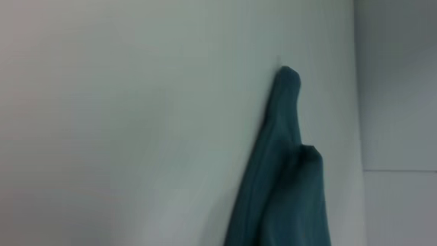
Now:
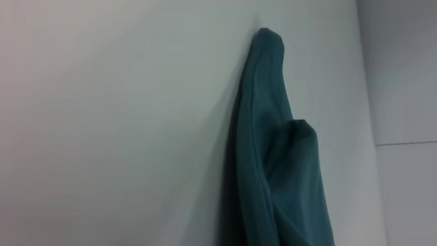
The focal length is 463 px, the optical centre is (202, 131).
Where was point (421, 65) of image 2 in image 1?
[410, 99]
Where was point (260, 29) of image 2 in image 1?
[282, 67]
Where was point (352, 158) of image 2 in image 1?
[343, 181]
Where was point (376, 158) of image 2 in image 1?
[363, 183]
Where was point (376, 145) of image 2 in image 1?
[364, 171]
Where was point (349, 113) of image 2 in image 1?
[343, 139]
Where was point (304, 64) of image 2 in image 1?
[310, 95]
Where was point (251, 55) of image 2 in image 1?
[274, 88]
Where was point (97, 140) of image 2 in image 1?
[180, 153]
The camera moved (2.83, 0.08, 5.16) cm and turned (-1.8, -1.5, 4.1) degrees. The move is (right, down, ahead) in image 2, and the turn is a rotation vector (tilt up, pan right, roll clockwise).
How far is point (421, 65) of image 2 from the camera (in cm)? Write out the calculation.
Match in image 1: (410, 99)
Lens distortion: small
Corrected for the turn = (410, 99) rotated by (1.8, 1.5, -4.1) degrees = (422, 68)
Shift in y = 68 - 65 = 3 px, too small to triangulate
Depth by eye ≈ 87.9 cm
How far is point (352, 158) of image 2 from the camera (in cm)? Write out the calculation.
Match in image 1: (343, 181)
Lens distortion: small
Corrected for the turn = (343, 181) rotated by (1.8, 1.5, -4.1) degrees = (359, 156)
Shift in x = 359 - 352 = 7 px, too small to triangulate
Depth by eye ≈ 68.2 cm
